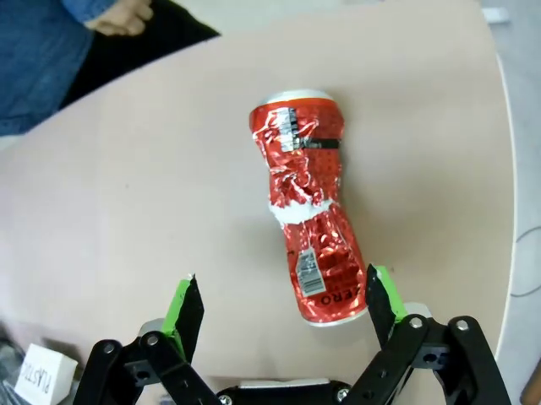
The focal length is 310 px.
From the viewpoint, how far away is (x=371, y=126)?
0.177 m

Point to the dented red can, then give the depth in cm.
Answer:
(308, 245), 15.3 cm

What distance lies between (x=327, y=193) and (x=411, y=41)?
0.114 metres

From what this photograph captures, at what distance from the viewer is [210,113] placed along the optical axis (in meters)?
0.207

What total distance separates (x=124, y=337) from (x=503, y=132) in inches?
14.79

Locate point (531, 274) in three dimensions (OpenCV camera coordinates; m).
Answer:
(0.933, 0.241, 0.817)

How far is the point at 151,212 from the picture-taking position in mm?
237

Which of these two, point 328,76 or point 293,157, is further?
point 328,76

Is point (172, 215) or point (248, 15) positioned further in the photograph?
point (172, 215)

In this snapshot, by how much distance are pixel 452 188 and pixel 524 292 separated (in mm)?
1097

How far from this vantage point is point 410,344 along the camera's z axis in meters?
0.079

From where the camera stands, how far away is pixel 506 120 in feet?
0.487

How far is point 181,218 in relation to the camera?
22.9cm

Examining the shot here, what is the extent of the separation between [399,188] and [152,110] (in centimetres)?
19.0

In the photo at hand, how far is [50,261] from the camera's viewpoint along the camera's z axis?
0.302m

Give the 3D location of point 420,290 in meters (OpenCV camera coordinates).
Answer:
(0.097, 0.055, 0.183)

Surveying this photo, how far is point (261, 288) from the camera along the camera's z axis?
218 mm

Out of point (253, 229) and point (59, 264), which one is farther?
point (59, 264)
